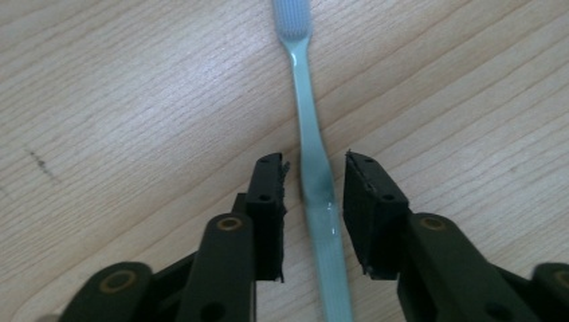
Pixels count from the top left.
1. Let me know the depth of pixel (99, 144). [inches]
4.5 in
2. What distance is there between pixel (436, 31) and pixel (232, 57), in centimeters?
7.4 cm
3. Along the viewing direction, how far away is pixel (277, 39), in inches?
4.1 in
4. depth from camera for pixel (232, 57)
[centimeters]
10.6 cm
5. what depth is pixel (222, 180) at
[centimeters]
11.8 cm
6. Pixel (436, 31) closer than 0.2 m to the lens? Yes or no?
Yes
